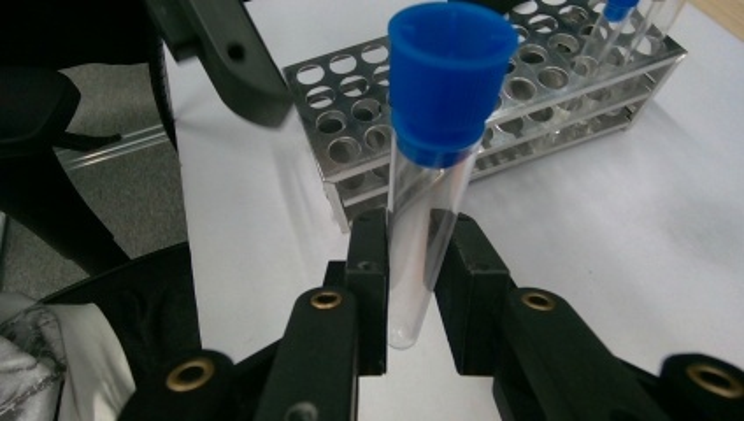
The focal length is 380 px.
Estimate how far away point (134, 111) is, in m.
1.374
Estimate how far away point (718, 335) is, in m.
0.224
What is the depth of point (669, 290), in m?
0.239
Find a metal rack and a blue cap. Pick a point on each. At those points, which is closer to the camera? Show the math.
Metal rack: pixel (553, 125), depth ≈ 26.1 cm
Blue cap: pixel (453, 39), depth ≈ 4.4 cm
Compare the depths: 4.4 < 26.1
Answer: blue cap
